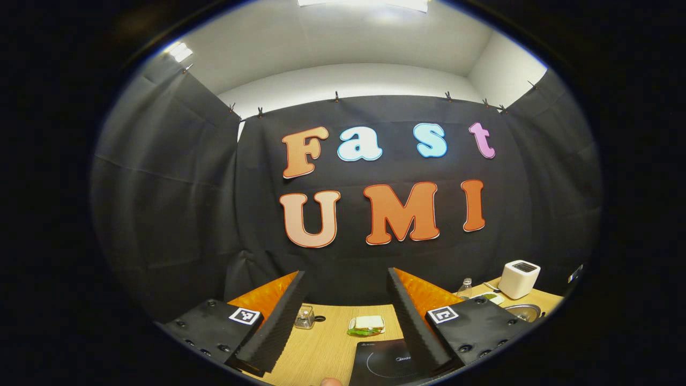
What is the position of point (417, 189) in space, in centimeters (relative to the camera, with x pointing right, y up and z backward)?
(34.0, 3.2, -73.2)

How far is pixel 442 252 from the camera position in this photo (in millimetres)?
685

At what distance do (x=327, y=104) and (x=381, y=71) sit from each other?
4.662 feet

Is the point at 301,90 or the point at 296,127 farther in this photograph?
the point at 301,90

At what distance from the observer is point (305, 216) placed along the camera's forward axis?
0.784 metres

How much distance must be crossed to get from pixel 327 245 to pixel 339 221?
5.50 inches

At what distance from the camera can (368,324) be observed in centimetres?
45.1

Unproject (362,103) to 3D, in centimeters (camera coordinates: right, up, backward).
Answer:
(11.3, 61.7, -87.5)

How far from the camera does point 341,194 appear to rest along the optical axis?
775mm

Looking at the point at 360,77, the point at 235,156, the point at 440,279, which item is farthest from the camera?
the point at 360,77

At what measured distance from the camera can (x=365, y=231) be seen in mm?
736

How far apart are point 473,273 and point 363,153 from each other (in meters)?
0.952

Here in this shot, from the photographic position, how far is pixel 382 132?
2.669ft

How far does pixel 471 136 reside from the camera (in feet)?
2.447

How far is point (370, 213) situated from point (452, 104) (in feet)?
3.150

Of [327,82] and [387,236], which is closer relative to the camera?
[387,236]

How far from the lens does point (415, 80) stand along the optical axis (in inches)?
57.76
